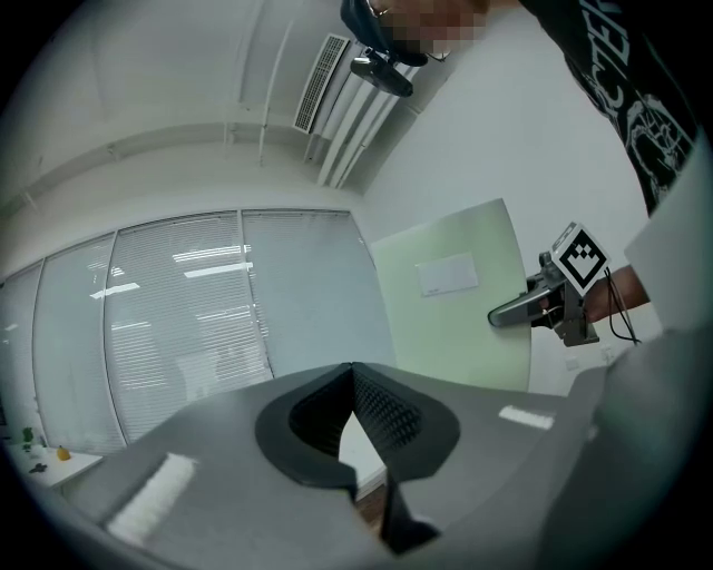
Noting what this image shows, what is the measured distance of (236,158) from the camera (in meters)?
1.291

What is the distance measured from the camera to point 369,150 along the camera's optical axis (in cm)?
184.1

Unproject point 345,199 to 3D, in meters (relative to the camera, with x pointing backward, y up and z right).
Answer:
(-1.799, 0.980, -0.122)

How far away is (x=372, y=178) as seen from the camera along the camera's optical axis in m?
1.828

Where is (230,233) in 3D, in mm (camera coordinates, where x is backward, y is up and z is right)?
(-1028, 380, -921)

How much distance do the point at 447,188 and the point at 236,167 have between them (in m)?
1.976

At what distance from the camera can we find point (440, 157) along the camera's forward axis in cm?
117.1

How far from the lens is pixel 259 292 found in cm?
100.2

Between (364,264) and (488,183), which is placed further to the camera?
(364,264)

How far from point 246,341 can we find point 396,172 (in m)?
1.986

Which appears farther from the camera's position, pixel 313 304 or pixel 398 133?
pixel 398 133

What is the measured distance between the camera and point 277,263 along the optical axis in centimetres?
114.3

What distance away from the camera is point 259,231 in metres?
1.167

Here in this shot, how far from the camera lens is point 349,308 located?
126.8cm

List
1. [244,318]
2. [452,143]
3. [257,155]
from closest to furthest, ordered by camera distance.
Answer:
[244,318] → [452,143] → [257,155]

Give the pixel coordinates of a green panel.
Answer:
(456,301)

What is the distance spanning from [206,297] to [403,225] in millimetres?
1662

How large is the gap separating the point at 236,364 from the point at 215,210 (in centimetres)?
111.9
